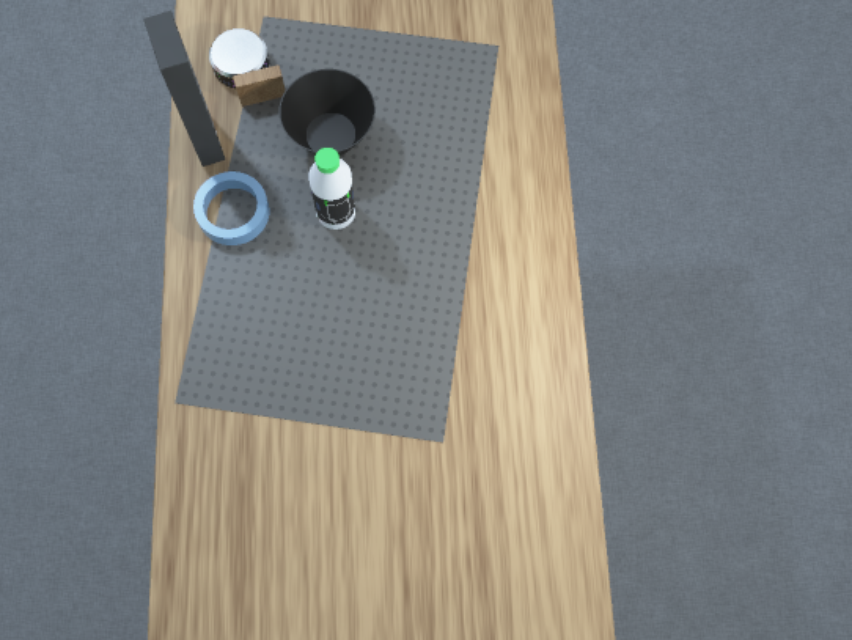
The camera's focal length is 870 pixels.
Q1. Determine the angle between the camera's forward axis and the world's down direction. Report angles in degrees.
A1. 20°

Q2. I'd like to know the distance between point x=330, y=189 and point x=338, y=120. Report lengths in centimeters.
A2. 19.8 centimeters

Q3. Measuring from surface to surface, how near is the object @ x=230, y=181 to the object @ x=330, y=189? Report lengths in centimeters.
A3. 6.7 centimeters

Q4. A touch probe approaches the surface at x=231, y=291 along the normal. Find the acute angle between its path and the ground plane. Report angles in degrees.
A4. 90°

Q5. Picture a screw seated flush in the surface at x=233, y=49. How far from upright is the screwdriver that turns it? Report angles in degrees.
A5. 0°

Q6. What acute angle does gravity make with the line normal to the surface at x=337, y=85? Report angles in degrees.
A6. 65°

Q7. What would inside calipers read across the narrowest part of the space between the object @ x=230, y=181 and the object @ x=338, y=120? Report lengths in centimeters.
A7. 7.6 centimeters

